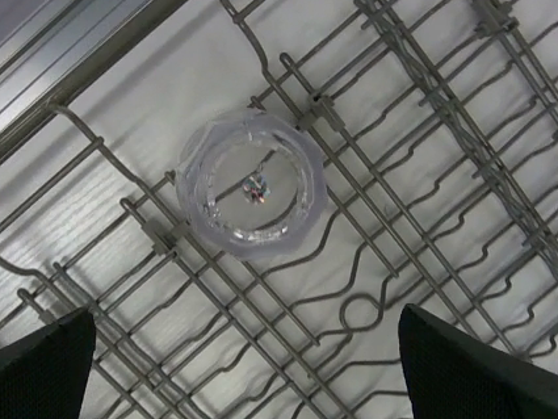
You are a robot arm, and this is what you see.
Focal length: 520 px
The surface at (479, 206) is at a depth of 35.4 centimeters.
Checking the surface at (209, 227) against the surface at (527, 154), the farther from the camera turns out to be the surface at (527, 154).
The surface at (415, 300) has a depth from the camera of 35.2 centimeters.
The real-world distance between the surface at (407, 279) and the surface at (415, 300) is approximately 1.6 centimeters.
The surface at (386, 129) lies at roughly 33.8 centimeters from the camera.
